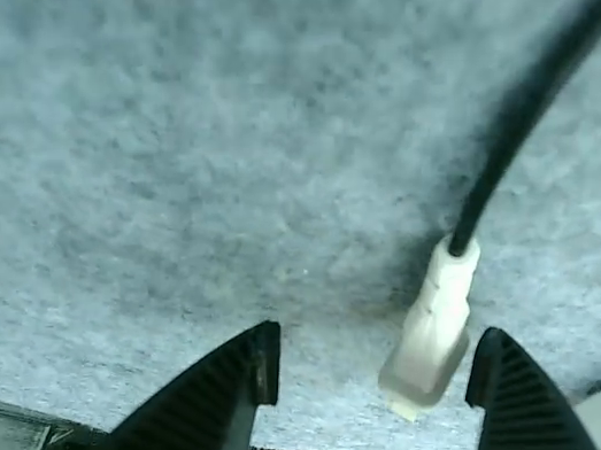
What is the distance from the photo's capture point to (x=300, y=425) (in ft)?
0.674

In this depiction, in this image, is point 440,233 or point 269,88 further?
point 440,233

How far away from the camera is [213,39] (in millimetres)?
76

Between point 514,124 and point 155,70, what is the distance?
2.20 inches

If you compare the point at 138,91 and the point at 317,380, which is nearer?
the point at 138,91

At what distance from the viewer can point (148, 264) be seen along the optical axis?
125 millimetres

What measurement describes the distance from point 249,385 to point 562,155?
0.246ft

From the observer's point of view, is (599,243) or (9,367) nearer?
(599,243)

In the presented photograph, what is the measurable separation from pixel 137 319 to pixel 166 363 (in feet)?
0.099

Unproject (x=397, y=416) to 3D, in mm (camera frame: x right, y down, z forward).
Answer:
(35, 70, 185)

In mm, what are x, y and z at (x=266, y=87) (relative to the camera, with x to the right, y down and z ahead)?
(-5, -21, 81)

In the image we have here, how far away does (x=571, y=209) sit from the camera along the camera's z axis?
0.093 m

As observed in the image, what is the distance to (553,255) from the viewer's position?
104mm

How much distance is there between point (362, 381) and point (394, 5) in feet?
0.409

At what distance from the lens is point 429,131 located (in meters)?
0.084

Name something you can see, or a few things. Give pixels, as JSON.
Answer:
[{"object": "black cord", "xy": [534, 107]}]

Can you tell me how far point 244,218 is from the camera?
0.351 ft

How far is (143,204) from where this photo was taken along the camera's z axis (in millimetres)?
108
